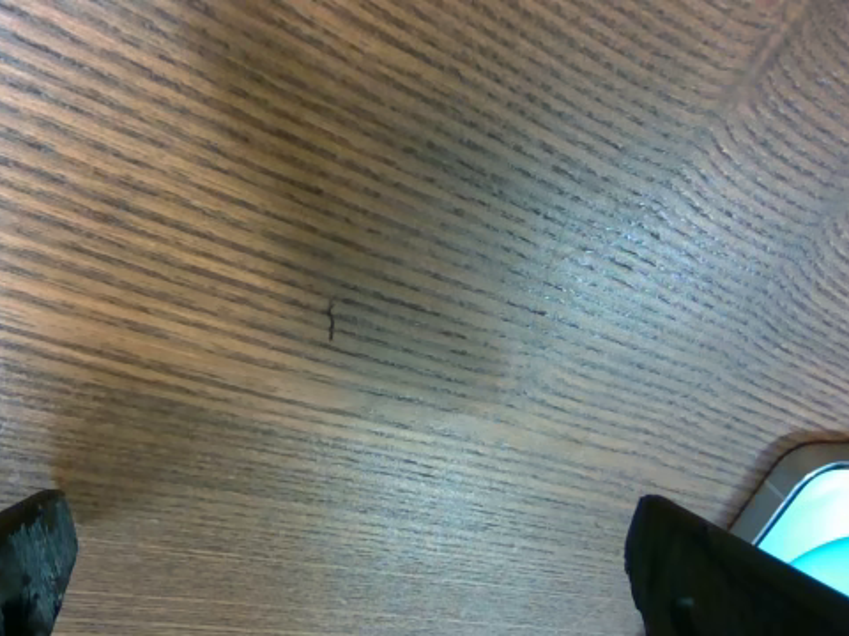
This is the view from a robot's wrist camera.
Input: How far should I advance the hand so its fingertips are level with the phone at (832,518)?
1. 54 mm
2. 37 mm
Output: 2.
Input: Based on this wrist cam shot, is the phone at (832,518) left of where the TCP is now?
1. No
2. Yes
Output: 1.
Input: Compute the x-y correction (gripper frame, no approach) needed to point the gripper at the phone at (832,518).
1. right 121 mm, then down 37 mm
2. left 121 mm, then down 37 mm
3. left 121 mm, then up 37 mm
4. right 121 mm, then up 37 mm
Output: 1.
